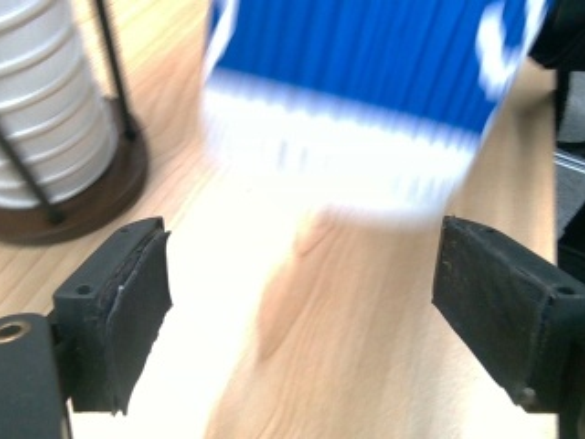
How far from the point at 220,385 is the point at 426,355, in centimetres?
9.6 centimeters
Tell me how far into the scene the point at 426,355 sits, measured from the camera. In centimetres, please.
18.9 centimeters
how far between the point at 578,185 and the point at 236,278
In centimetres, please.
126.1 centimeters
The point at 220,385 is further than the point at 542,273 by how much, in centimetres?
9.4 centimeters
Kindly provide the distance between the point at 542,273 and the point at 238,284. In centimetres, please.
14.2 centimeters
distance camera the point at 238,284
In centimetres, please.
19.4 centimeters
Given 40 centimeters, is the point at 223,339 nearer the camera than that?
yes
